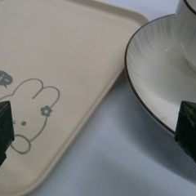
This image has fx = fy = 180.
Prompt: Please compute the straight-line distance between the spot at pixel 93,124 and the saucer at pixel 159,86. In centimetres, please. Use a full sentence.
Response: The actual distance between the spot at pixel 93,124 and the saucer at pixel 159,86 is close to 7.8cm.

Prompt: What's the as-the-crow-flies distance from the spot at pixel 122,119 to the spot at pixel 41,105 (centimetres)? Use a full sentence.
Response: The spot at pixel 122,119 and the spot at pixel 41,105 are 8.1cm apart.

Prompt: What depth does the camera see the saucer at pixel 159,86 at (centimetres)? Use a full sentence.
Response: Along the camera's viewing axis, the saucer at pixel 159,86 is 18.5cm out.

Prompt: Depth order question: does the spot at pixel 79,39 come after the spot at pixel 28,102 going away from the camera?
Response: yes

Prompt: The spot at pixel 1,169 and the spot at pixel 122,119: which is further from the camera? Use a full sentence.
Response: Of the spot at pixel 1,169 and the spot at pixel 122,119, the one with the larger depth is the spot at pixel 122,119.

